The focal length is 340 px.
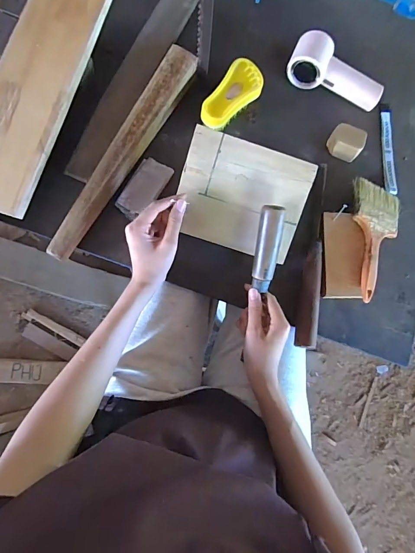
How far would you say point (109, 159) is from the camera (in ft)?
1.595

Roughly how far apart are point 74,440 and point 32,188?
0.322m

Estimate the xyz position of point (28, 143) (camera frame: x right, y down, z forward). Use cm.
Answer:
(-23.9, -17.9, 46.1)

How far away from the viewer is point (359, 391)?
1290 millimetres

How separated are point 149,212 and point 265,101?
0.307 meters

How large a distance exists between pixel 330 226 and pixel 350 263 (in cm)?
6.4

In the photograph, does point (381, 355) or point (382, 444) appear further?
point (382, 444)

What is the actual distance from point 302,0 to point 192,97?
12.00 inches

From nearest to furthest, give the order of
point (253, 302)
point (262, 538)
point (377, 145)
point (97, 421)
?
point (262, 538) → point (97, 421) → point (253, 302) → point (377, 145)

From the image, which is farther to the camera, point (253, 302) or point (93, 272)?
point (93, 272)

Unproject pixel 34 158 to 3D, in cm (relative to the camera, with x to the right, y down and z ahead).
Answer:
(-23.1, -15.8, 46.0)

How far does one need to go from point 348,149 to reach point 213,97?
23.0 centimetres

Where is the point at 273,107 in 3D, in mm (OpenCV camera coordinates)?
(113, -287, 584)

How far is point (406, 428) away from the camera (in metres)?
1.291

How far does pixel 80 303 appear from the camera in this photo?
3.880 feet

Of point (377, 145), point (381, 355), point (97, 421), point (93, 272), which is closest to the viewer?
point (97, 421)

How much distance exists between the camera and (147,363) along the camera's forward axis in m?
0.475

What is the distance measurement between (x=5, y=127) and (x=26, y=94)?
5.4 centimetres

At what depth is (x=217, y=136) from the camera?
45.1 centimetres

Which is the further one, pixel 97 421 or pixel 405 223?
pixel 405 223

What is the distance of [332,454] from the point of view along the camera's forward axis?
1.236 meters

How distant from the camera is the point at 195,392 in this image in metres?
0.487

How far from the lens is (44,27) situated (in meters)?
0.483
